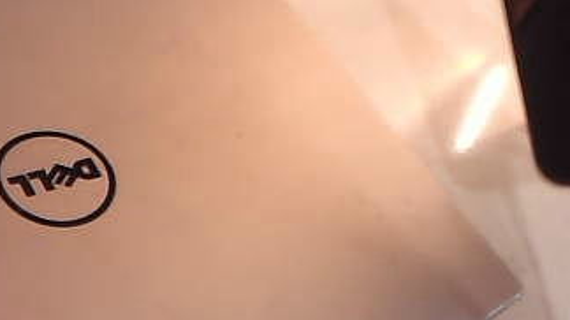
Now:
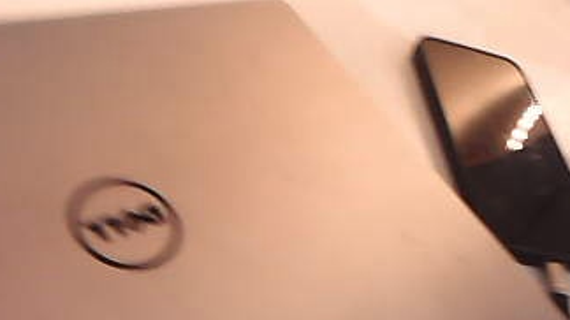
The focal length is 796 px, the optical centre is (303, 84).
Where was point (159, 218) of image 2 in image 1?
[92, 173]
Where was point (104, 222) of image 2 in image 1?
[31, 175]
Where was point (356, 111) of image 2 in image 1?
[313, 66]
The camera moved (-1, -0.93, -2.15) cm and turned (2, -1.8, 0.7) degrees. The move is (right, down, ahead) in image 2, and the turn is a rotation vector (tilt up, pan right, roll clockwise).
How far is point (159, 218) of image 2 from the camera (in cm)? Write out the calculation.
Same point in image 1: (92, 173)
Lens distortion: small
Without the rotation = (92, 173) rotated by (-2, 1.8, -0.7) degrees = (119, 203)
Shift in x = 119 - 159 = -40 px
Pixels from centre = 119 - 303 = -184 px
Depth = (focal length × move right - pixels from centre × move ahead) / shift = (796 × (-1) - (-184) × (-2.15)) / (-40) = (-796 - 395.6) / (-40) = -1191.6 / (-40) = 29.8 cm
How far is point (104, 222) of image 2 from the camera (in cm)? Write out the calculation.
Same point in image 1: (31, 175)
Lens distortion: small
Without the rotation = (31, 175) rotated by (-2, 1.8, -0.7) degrees = (59, 205)
Shift in x = 59 - 104 = -45 px
Pixels from centre = 59 - 303 = -244 px
Depth = (focal length × move right - pixels from centre × move ahead) / shift = (796 × (-1) - (-244) × (-2.15)) / (-45) = (-796 - 524.6) / (-45) = -1320.6 / (-45) = 29.3 cm
